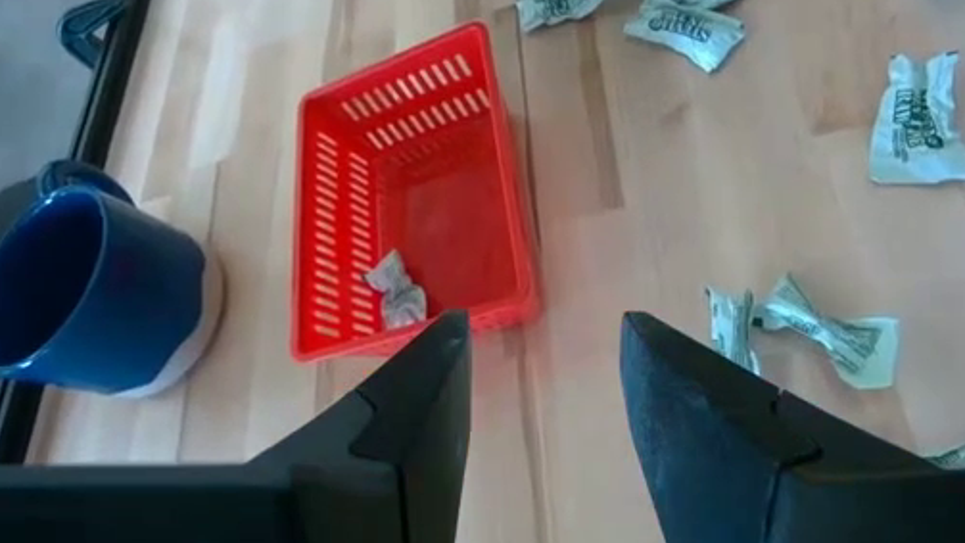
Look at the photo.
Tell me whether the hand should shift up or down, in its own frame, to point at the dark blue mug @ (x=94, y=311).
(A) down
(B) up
A
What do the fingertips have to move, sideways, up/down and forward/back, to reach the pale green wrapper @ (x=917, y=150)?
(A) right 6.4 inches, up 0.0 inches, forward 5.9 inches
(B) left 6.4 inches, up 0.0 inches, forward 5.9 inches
A
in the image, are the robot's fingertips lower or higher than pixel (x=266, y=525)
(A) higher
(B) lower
A
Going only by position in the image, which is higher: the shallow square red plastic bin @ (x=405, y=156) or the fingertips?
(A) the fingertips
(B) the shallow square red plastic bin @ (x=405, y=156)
B
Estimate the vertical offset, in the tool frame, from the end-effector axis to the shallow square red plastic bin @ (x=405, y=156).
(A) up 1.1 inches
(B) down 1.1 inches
B
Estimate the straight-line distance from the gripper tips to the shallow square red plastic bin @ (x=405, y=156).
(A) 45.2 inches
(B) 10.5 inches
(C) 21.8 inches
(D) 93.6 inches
B
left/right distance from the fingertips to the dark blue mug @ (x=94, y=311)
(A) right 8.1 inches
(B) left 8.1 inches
B
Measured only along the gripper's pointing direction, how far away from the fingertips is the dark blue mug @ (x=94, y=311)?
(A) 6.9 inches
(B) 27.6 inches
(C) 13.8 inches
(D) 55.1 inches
A
